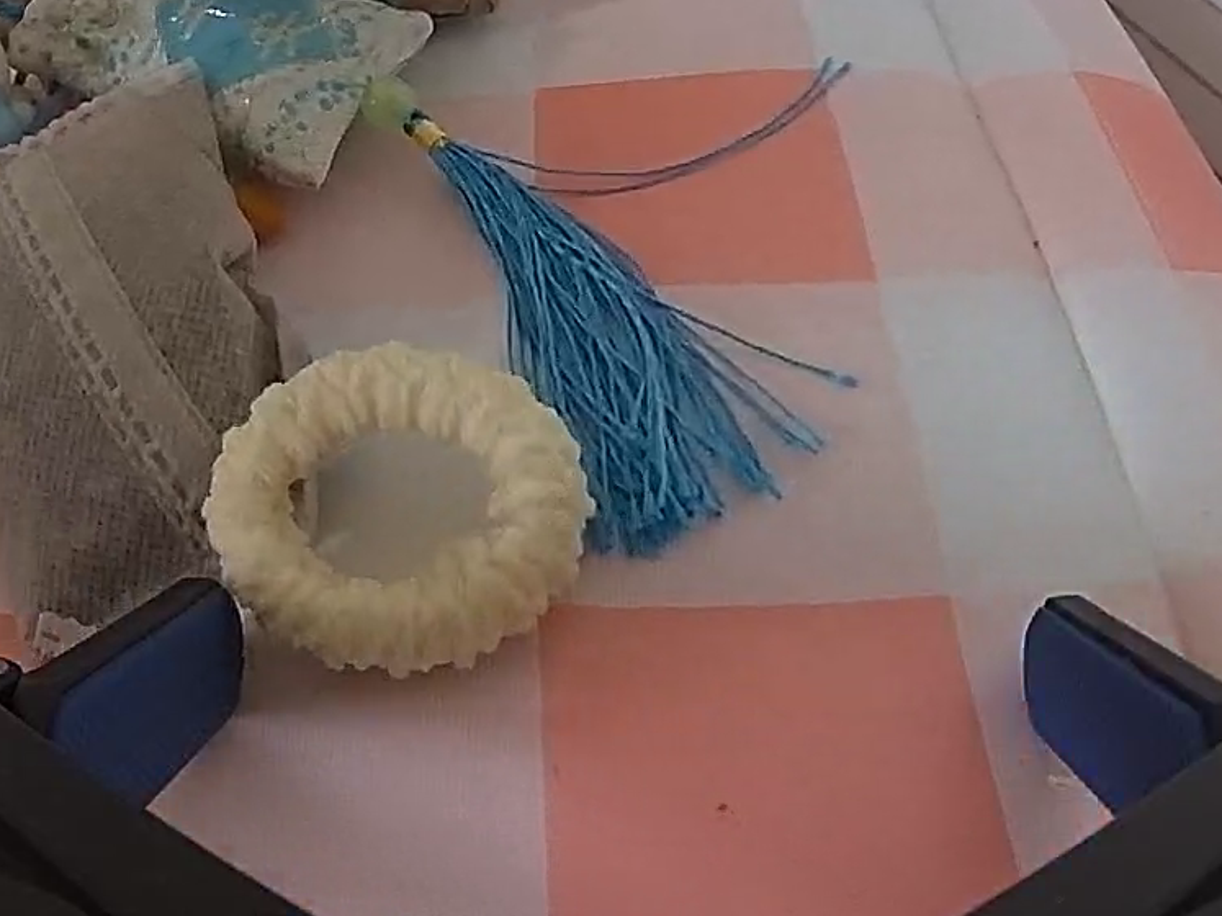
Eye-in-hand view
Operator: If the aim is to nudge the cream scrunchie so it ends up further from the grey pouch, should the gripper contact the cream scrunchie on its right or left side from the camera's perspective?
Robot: left
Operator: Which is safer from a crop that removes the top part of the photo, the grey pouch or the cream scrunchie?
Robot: the cream scrunchie
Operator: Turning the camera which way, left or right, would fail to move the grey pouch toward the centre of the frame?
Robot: right
